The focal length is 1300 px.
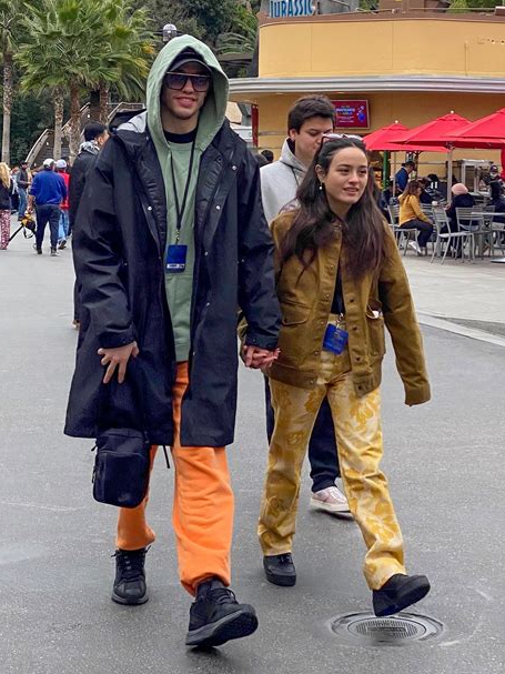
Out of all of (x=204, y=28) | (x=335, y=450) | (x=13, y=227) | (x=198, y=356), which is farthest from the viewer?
(x=204, y=28)

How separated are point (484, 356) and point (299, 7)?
25022mm

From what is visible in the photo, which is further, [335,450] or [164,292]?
[335,450]

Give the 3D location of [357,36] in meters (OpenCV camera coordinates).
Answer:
(2.55, -7.28, 31.46)

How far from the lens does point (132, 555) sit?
4.95 meters

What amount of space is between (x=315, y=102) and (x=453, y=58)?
2643 cm

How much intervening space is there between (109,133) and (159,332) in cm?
73

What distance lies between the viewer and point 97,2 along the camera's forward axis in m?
46.8

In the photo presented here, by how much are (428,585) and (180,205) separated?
157 cm

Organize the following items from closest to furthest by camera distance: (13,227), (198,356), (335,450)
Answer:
(198,356)
(335,450)
(13,227)

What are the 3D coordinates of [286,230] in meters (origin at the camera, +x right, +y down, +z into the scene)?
(0.13, -0.41, 5.02)

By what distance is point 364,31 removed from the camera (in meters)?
31.4

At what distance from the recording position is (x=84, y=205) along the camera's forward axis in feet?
14.7

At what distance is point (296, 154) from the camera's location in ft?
19.1

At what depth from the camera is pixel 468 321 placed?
14.1 m

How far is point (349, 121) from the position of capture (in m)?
31.6

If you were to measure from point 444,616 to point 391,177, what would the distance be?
29079 mm

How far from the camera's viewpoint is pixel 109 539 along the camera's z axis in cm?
583

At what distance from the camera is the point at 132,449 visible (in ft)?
14.7

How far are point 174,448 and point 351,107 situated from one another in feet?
91.9

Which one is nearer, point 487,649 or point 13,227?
point 487,649

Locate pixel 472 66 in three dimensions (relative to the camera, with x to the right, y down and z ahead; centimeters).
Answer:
(529, -652, 3128)

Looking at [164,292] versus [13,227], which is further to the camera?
[13,227]
